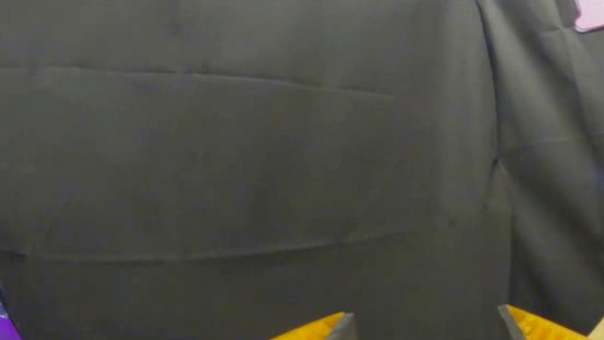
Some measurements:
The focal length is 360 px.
Need to know how much deeper the point at (534, 159) is than the point at (174, 242).
23.5 cm
Tell me if the point at (364, 141) is nearer to the camera than 40 cm. Return a boolean.
false
If you stretched a string from the point at (534, 159) straight to the point at (298, 244), how long would it be?
74.0 cm
